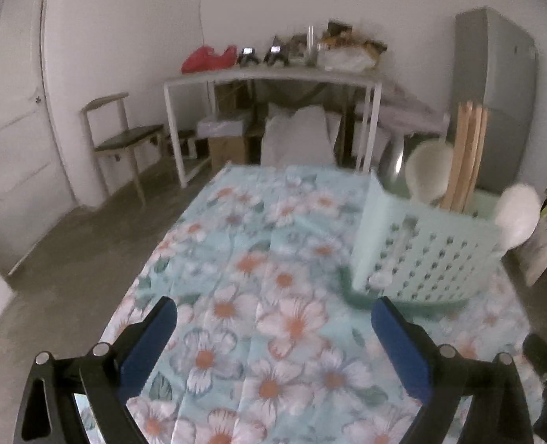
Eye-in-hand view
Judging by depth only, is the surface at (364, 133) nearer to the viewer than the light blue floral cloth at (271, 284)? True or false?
false
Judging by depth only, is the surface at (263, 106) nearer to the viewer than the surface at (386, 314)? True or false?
false
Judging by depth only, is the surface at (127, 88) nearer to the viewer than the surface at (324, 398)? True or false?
false
